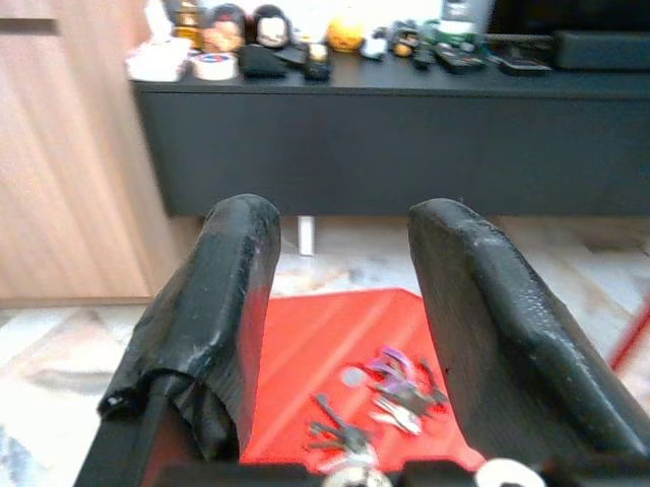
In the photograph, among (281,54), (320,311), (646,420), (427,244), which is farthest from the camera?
(281,54)

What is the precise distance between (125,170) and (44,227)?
232 millimetres

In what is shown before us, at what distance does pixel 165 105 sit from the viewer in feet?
2.977

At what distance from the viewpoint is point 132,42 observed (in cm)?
89.9

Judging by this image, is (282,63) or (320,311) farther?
(282,63)

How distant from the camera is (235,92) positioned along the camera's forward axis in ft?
2.943

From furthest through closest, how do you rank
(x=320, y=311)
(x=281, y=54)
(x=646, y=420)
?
(x=281, y=54) > (x=320, y=311) > (x=646, y=420)

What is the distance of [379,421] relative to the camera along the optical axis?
16.33 inches

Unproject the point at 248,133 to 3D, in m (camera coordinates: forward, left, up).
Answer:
(0.954, 0.174, 0.238)

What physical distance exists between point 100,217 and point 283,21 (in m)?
0.691

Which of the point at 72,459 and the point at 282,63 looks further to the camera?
the point at 282,63

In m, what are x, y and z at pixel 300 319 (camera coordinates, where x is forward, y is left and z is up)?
(0.528, 0.030, -0.107)

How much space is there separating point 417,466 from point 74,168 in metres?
0.925

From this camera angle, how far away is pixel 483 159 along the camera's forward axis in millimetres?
1014

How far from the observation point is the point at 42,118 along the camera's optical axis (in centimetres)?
74.6

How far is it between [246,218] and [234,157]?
37.40 inches

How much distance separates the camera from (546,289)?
64mm

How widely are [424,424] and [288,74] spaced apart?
2.627 ft

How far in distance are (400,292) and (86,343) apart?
85.5cm

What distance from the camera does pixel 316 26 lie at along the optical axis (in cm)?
110.2

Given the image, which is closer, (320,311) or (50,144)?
(320,311)

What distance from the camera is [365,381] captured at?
1.483 ft

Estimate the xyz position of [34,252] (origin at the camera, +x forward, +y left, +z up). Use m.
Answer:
(0.937, 0.659, -0.037)
